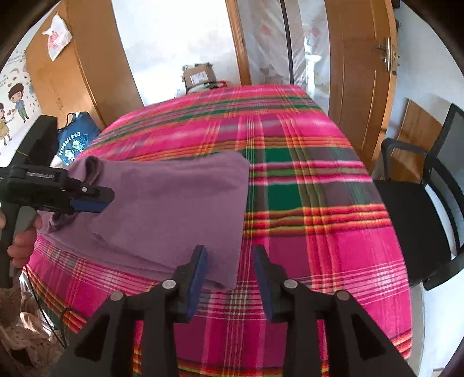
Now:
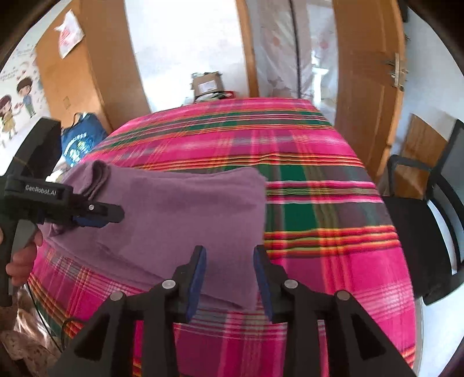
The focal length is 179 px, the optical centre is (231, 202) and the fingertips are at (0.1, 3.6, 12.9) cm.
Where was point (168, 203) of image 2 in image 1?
[158, 190]
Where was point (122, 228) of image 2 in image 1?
[114, 217]
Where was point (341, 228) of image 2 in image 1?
[327, 207]
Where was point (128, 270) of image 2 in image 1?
[121, 256]
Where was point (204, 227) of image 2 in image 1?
[191, 210]
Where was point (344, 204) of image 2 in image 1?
[330, 183]
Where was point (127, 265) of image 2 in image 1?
[120, 252]
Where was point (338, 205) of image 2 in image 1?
[324, 184]
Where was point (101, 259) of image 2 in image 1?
[96, 248]
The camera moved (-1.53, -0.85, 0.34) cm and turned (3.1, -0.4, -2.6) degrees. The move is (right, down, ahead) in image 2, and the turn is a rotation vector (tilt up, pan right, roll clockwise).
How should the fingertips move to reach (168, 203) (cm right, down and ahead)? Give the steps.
Match in image 1: (158, 190)
Lens distortion: too large to triangulate
Estimated depth ≈ 18.7 cm
Right of the camera ≈ -6.8 cm
Down from the camera ≈ 0.0 cm
From the fingertips = (right, down, depth) − fingertips = (-6.8, 0.0, 18.7) − (0.1, 3.6, 12.9) = (-6.9, -3.6, 5.8) cm
Between the fingers? no
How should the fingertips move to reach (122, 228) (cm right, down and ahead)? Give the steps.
Match in image 1: (114, 217)
Lens distortion: too large to triangulate
Estimated depth ≈ 17.1 cm
Right of the camera ≈ -12.2 cm
Down from the camera ≈ 2.9 cm
From the fingertips = (right, down, depth) − fingertips = (-12.2, 2.9, 17.1) − (0.1, 3.6, 12.9) = (-12.3, -0.7, 4.2) cm
Between the fingers? no
